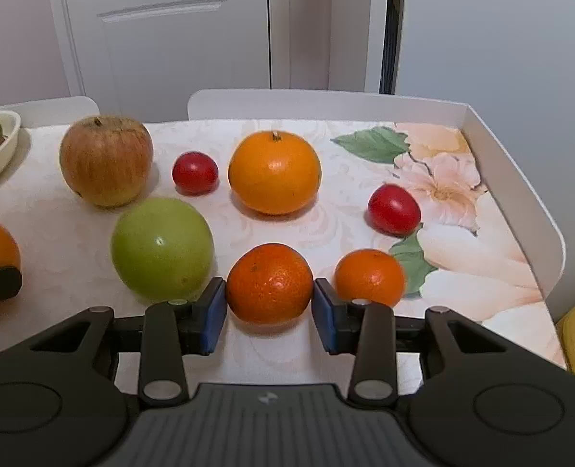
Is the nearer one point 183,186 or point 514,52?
point 183,186

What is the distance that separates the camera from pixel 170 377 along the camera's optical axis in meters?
0.064

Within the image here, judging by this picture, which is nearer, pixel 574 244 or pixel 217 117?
pixel 217 117

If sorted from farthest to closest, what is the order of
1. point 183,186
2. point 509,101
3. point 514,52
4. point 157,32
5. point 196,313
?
1. point 157,32
2. point 509,101
3. point 514,52
4. point 183,186
5. point 196,313

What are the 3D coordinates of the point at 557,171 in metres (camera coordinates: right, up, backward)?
(0.410, 0.082, -0.423)

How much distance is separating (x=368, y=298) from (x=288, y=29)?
1.083 meters

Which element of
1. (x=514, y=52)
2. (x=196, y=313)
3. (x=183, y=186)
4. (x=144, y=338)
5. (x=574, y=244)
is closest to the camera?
(x=144, y=338)

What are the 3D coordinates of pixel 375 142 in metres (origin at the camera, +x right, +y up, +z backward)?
(0.080, 0.080, -0.308)

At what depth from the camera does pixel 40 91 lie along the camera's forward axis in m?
0.995

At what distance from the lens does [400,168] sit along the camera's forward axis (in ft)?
0.935

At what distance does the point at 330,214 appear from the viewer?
0.243 m

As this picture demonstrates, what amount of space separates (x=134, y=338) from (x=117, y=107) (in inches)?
54.97

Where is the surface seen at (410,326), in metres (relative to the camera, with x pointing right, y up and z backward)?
(0.035, -0.027, -0.097)

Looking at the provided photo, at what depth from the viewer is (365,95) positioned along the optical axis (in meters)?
0.304

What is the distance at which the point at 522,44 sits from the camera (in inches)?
12.12

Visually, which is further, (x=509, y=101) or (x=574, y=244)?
(x=574, y=244)

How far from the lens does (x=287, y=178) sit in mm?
215

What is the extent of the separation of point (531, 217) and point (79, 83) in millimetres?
1480

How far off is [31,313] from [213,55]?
1124 millimetres

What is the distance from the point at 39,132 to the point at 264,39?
0.901m

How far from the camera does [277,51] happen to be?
1.067 meters

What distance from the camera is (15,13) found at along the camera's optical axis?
0.749 m

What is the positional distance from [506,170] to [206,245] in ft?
0.725
